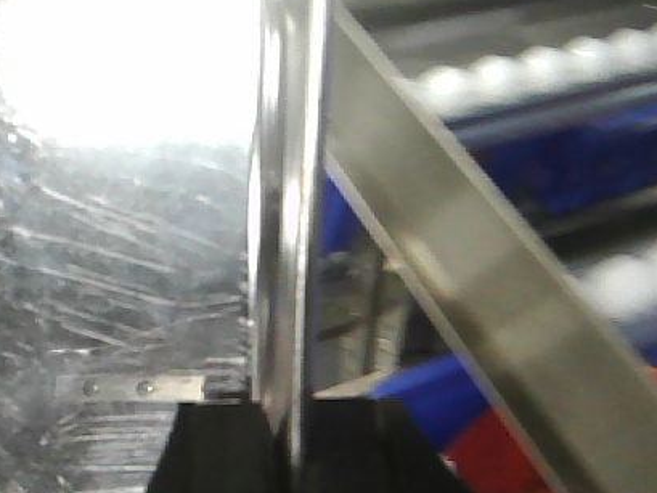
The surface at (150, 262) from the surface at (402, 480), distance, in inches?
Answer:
Estimated: 3.5 in.
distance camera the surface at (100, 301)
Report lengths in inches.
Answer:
Roughly 6.7 in from the viewpoint.
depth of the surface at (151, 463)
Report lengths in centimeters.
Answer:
I'd estimate 18.5 cm.
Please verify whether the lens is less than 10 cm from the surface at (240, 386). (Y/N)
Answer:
N
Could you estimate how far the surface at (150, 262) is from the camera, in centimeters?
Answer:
Looks like 16.8 cm.
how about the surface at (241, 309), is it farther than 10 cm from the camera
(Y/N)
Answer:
Y
